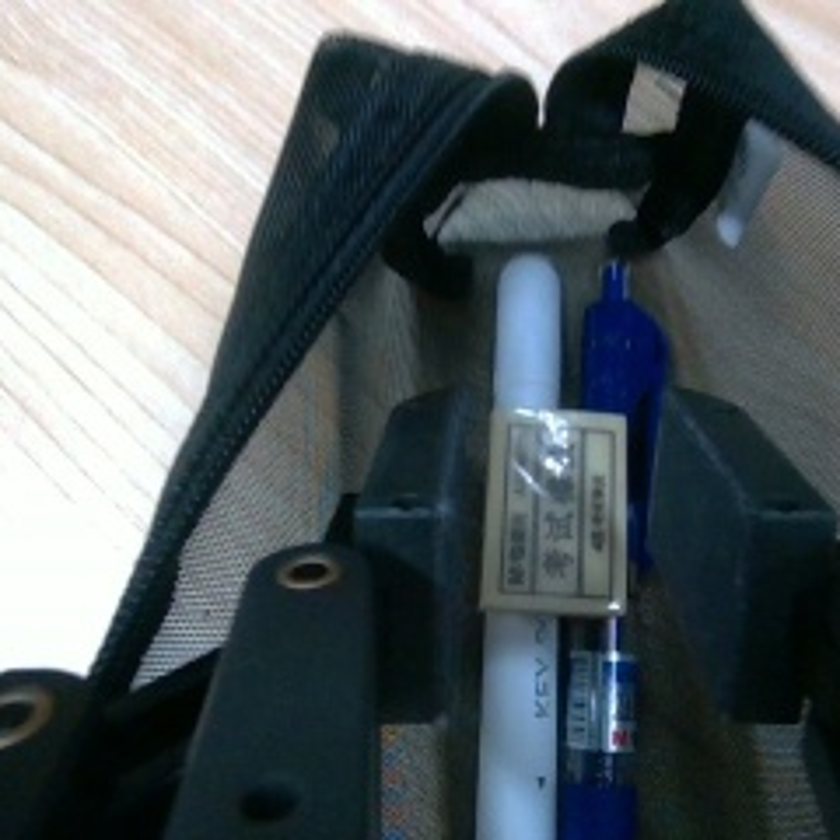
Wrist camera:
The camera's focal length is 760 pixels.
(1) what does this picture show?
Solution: it shows a dark gripper reaching into an open black-edged mesh pouch that holds some stationery.
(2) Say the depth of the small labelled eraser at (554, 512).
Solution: That's 98 millimeters.
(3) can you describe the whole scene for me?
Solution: an open mesh pouch with black edging and a zip lies on a light wood-grain surface. inside it are a white pen or marker, a blue pen and a small beige block with printed chinese characters. dark gripper parts reach in from the lower part of the view, with a jaw on each side of the pens.
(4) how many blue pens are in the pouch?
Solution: there's one blue pen.
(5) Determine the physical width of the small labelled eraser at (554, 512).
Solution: About 18 millimeters across.
